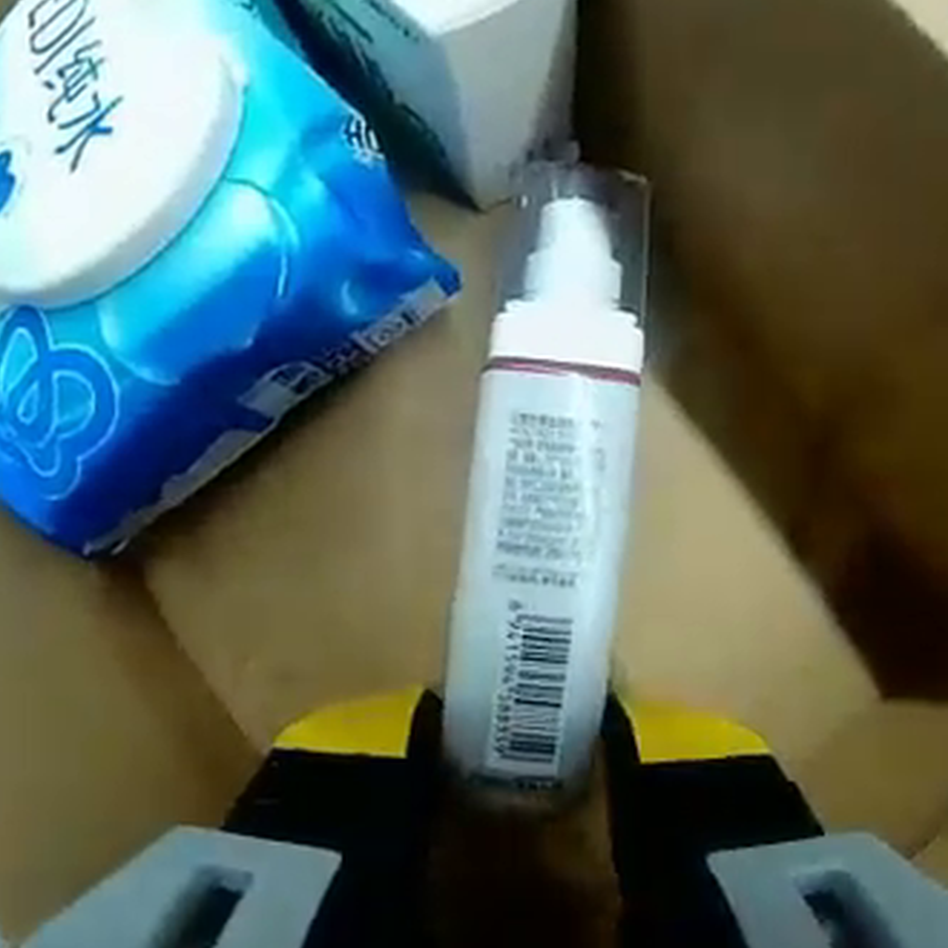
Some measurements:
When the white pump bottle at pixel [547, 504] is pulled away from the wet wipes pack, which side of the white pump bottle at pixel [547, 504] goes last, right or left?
Left.

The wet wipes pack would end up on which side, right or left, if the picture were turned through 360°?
Left.

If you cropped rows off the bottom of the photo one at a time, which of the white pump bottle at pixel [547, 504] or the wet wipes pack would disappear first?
The white pump bottle.

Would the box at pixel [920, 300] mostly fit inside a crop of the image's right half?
Yes.

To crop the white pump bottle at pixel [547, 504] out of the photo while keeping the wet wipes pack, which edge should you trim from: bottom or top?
Bottom.

